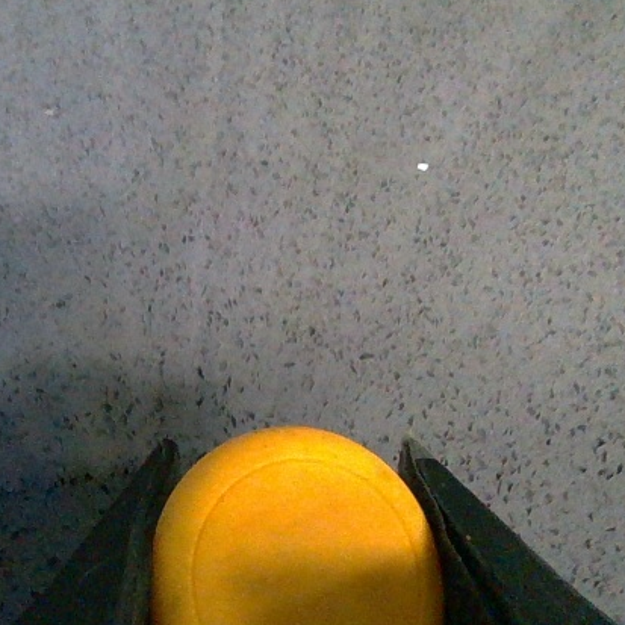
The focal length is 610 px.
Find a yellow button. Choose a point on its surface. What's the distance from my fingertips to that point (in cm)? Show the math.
Where the fingertips would meet: at (282, 461), depth ≈ 10.2 cm
Yellow button: at (298, 578), depth ≈ 7.4 cm
Forward = object depth − fingertip depth = 7.4 − 10.2 = -2.8 cm
Right of the fingertips ≈ 0.0 cm
Down from the fingertips ≈ 0.9 cm
Total distance = √(forward² + right² + down²) = √((-2.8)² + 0.0² + 0.9²) = 2.9 cm
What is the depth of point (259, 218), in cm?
18.3
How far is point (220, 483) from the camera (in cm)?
7.9
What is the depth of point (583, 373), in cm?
16.8
